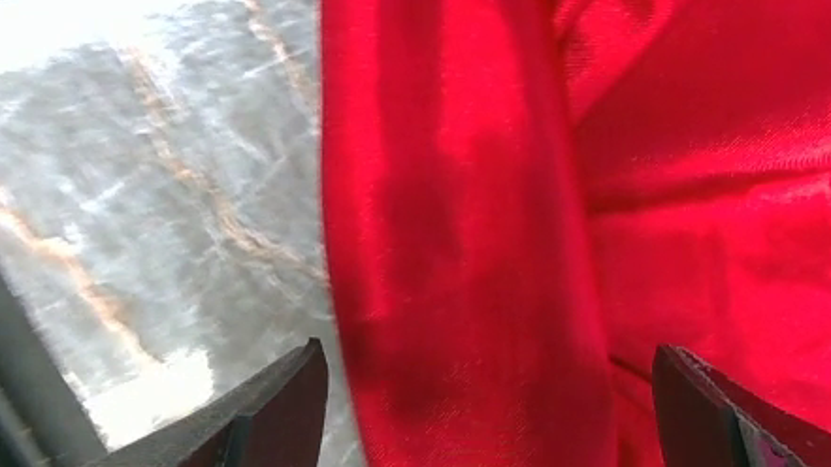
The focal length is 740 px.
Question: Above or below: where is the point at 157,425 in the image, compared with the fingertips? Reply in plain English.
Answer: The point at 157,425 appears below the fingertips in the image.

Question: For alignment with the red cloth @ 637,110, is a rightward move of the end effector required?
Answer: Yes.

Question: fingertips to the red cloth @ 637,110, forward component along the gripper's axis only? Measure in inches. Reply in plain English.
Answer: 2.4 inches from the fingertips.

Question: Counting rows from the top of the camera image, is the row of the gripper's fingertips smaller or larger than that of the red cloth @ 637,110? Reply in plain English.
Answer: The row number is larger for the gripper's fingertips.

